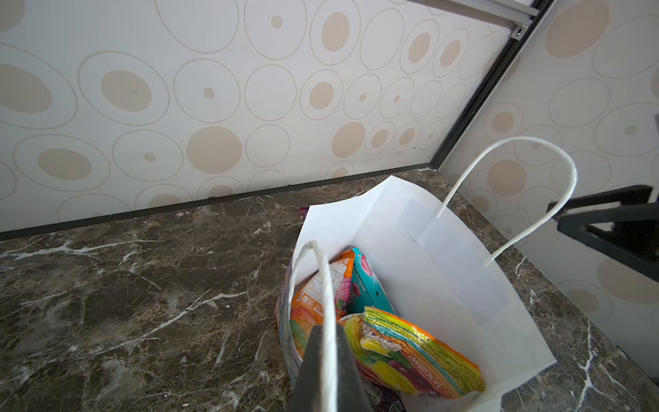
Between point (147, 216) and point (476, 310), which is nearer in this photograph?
point (476, 310)

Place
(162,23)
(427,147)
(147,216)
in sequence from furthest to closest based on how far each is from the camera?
1. (427,147)
2. (147,216)
3. (162,23)

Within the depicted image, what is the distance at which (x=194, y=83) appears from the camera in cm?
37.8

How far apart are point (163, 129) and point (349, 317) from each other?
425 mm

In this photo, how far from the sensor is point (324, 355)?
75 millimetres

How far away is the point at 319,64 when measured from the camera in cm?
45.2

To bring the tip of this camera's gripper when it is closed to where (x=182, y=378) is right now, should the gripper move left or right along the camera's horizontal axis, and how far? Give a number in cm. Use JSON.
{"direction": "left", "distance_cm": 19.5}

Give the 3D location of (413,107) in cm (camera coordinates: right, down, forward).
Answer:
(24.7, -26.0, 65.8)

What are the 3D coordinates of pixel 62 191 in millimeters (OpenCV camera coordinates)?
(-452, -23, 392)

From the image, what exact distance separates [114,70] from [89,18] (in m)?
0.06

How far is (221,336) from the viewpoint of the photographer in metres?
0.35

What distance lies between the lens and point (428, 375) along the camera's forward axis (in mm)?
192

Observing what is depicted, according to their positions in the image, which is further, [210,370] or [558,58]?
[558,58]

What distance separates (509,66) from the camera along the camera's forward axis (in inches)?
25.99

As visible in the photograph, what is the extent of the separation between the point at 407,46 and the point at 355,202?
44.7 cm

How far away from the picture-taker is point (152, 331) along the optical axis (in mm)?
335

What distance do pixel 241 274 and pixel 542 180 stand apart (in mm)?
810

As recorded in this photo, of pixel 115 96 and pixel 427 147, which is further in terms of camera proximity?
pixel 427 147

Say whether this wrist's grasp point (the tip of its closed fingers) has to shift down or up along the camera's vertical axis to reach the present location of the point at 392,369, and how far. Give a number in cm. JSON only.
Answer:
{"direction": "down", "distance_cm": 8.1}

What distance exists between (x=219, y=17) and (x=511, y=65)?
768mm

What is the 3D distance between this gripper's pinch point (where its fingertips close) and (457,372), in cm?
16.7

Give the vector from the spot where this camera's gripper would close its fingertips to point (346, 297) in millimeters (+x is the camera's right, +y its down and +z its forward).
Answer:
(25, 64, 210)

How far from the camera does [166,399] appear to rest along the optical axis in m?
0.29

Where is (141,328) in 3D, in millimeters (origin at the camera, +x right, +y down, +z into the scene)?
(-269, 168, 334)

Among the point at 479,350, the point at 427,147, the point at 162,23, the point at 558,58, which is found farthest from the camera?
the point at 427,147

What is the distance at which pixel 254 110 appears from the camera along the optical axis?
0.46 metres

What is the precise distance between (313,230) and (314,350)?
0.14 m
